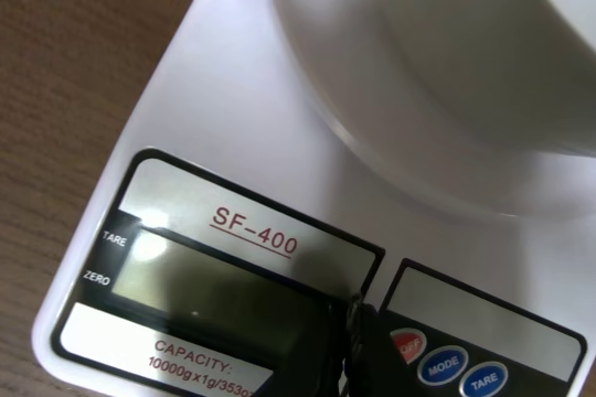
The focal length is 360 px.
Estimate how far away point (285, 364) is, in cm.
6.3
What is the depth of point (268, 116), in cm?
9.3
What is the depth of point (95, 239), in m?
0.09
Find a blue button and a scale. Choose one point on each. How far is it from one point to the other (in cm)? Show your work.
Blue button: at (483, 379), depth ~ 10.6 cm
Scale: at (244, 226), depth ~ 9.2 cm
Offset in the image plane ~ 8.2 cm
Depth offset = 10.6 - 9.2 = 1.4 cm
Straight-line distance = sqrt(offset in the image plane**2 + depth offset**2) = sqrt(8.2**2 + 1.4**2) = 8.3 cm
